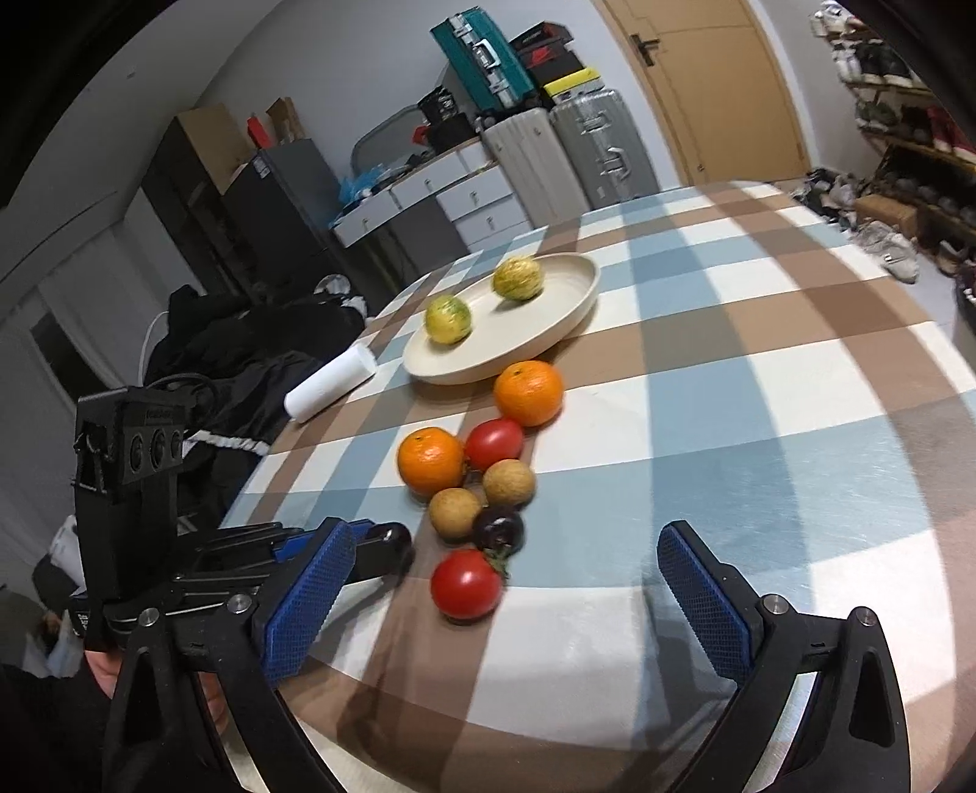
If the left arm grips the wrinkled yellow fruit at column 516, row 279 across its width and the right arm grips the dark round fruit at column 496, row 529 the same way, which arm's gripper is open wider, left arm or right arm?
Left arm.
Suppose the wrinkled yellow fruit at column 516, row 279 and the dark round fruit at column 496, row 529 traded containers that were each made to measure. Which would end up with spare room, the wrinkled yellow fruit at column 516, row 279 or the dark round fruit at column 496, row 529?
The dark round fruit.
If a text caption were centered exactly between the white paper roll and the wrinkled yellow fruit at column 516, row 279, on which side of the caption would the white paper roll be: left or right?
Left.
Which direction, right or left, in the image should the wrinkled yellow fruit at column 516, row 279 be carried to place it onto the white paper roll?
Left.
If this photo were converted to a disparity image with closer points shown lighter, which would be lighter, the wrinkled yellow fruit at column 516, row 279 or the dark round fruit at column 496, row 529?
The dark round fruit.
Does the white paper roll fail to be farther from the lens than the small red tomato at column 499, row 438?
No.
